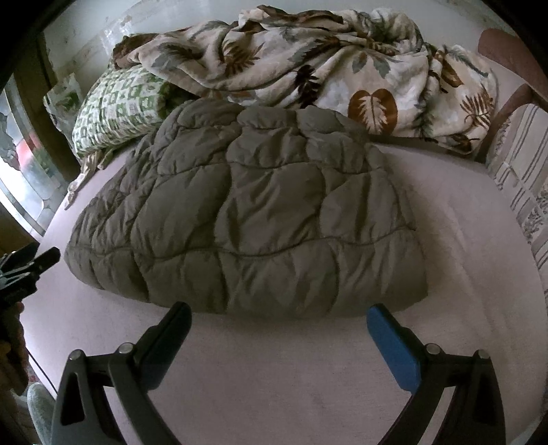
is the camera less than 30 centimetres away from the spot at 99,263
Yes.
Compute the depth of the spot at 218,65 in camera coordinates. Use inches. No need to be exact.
It's roughly 13 inches from the lens.
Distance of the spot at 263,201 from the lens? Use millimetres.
Close to 181 millimetres.
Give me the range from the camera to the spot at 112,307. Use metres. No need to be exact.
Approximately 0.22 metres.
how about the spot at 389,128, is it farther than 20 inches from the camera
No.
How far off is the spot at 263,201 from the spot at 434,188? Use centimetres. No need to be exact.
approx 34 centimetres
